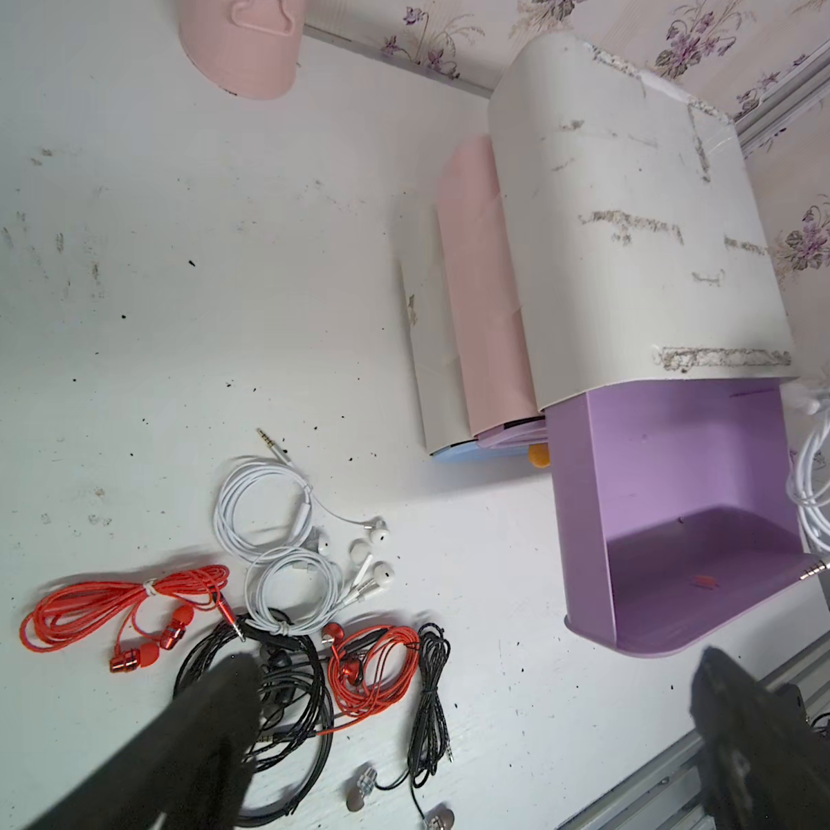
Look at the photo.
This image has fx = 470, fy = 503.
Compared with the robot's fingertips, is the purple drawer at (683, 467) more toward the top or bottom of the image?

top

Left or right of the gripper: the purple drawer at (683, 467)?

right

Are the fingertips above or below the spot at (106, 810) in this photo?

above

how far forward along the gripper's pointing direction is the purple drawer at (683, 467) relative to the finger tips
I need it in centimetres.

22.0

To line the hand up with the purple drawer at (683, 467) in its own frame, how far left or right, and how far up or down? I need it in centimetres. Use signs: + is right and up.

(15.0, -10.0)

